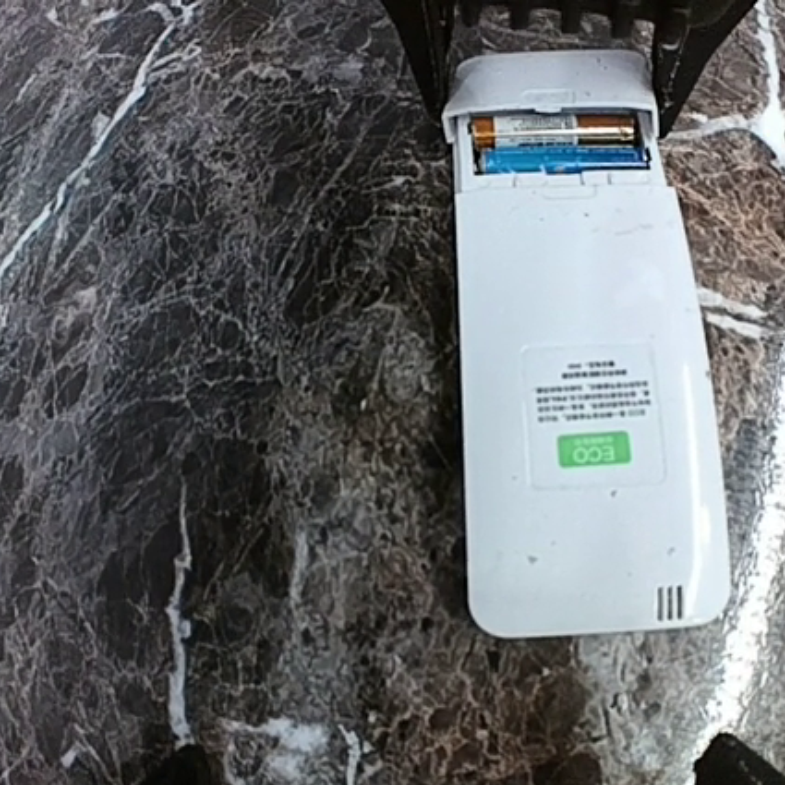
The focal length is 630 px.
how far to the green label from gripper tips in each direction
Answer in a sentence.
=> The fingertips need to go 2.5 centimetres to the right, 3.4 centimetres up and 5.3 centimetres forward.
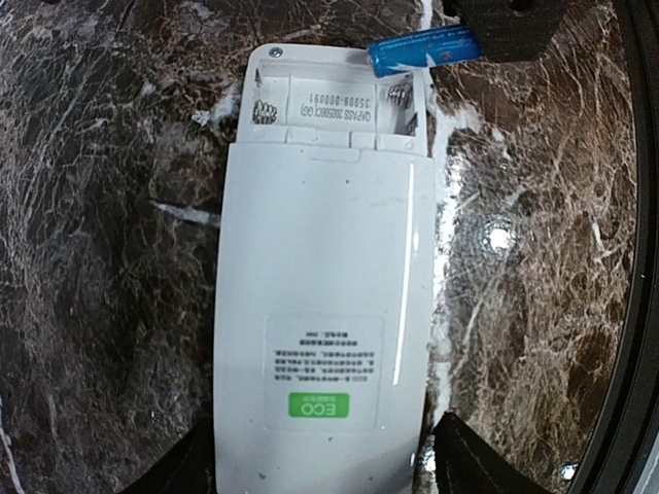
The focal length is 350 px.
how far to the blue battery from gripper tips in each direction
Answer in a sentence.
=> The fingertips need to go 2.8 centimetres to the right, 10.3 centimetres up and 2.5 centimetres forward.
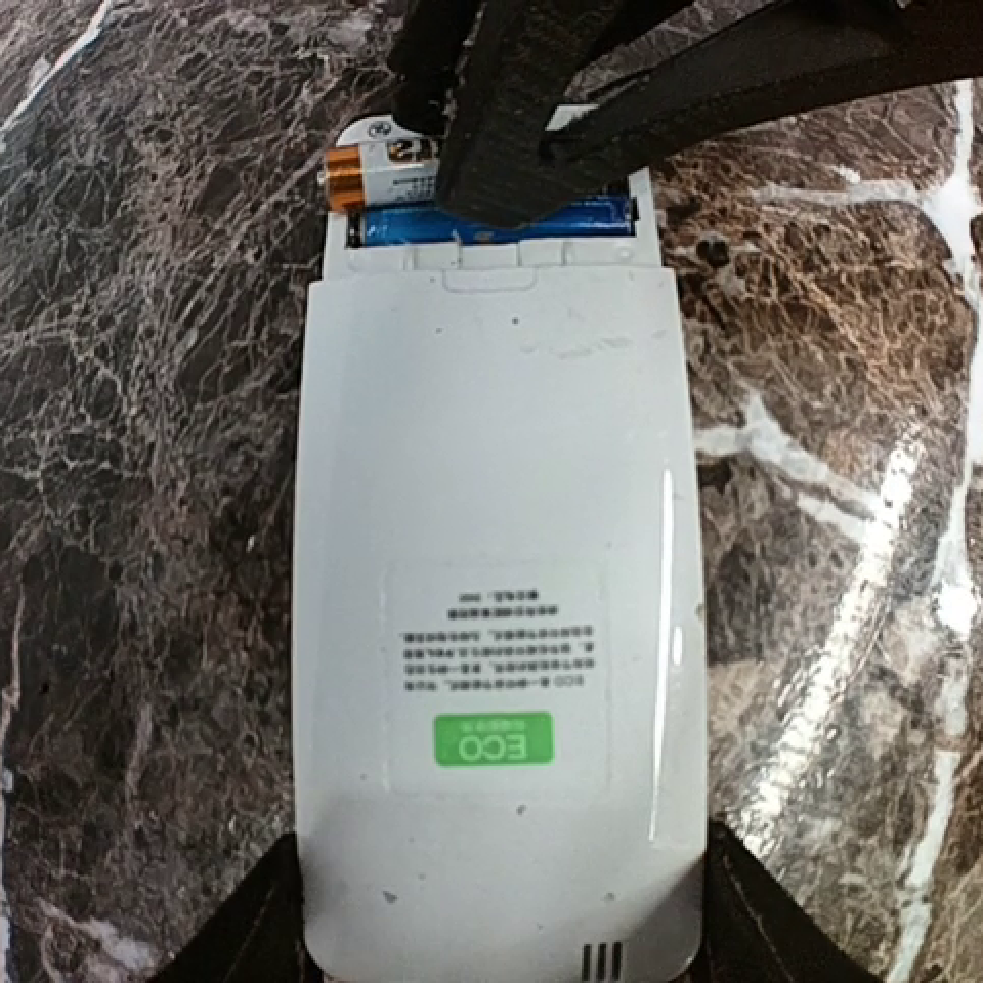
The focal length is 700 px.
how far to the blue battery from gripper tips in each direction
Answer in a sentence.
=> The fingertips need to go 1.3 centimetres to the right, 8.5 centimetres up and 4.7 centimetres forward.
